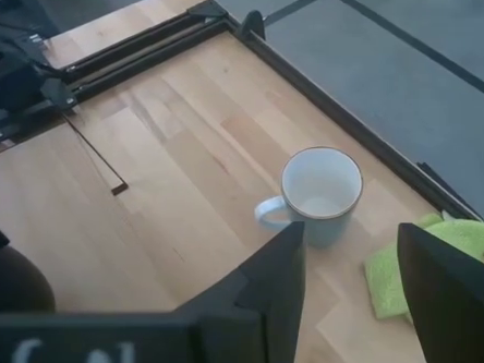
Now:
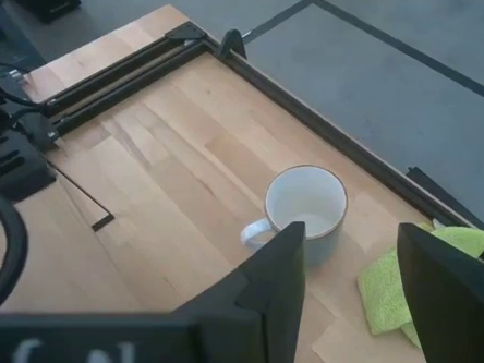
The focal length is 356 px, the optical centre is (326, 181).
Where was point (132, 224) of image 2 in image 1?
[145, 194]
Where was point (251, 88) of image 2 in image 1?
[269, 70]
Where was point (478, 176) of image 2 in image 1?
[482, 177]
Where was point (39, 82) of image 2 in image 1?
[59, 48]
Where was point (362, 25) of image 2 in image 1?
[377, 19]
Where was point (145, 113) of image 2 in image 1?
[162, 87]
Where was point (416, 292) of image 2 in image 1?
on the gripper
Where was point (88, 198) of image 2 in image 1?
[105, 165]
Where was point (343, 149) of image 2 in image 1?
[358, 137]
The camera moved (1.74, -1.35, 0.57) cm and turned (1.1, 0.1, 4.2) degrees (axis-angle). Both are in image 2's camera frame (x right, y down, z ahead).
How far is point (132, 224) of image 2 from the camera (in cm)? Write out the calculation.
Match in image 1: (145, 194)
Lens distortion: small
Without the rotation = (145, 194) rotated by (-1.1, -0.1, -4.2) degrees = (146, 214)
Parallax in x = 146 - 132 = 14 px
Pixels from centre = 146 - 326 = -180 px
Depth = (focal length · move right - pixels from centre · move ahead) / parallax = (356 · 1.74 - (-180) · 0.57) / 14 = (619.44 - (-102.6)) / 14 = 722.04 / 14 = 51.6 cm
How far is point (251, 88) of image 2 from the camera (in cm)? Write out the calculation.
Match in image 1: (269, 70)
Lens distortion: small
Without the rotation = (269, 70) rotated by (-1.1, -0.1, -4.2) degrees = (261, 82)
Parallax in x = 261 - 251 = 10 px
Pixels from centre = 261 - 326 = -65 px
Depth = (focal length · move right - pixels from centre · move ahead) / parallax = (356 · 1.74 - (-65) · 0.57) / 10 = (619.44 - (-37.05)) / 10 = 656.49 / 10 = 65.6 cm
